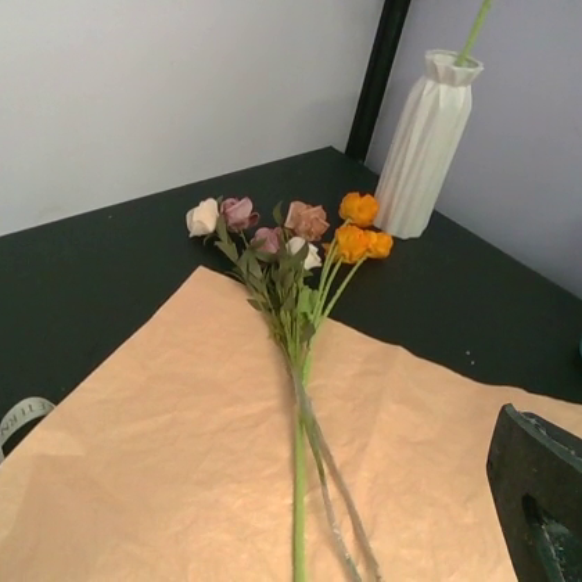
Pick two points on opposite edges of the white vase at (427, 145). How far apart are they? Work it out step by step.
True size: about 7.6 cm
Opposite edges: (395, 133), (452, 155)
Apparent size = sqrt((452 - 395)^2 + (155 - 133)^2) = 61 px
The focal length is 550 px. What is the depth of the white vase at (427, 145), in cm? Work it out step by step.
Distance = focal length * true size / apparent size = 550 * 7.6 / 61 = 68.5 cm
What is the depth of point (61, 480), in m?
0.42
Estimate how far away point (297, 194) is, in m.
0.82
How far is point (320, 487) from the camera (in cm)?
44.0
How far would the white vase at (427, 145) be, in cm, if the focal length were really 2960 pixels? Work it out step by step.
Distance = focal length * true size / apparent size = 2960 * 7.6 / 61 = 368.8 cm
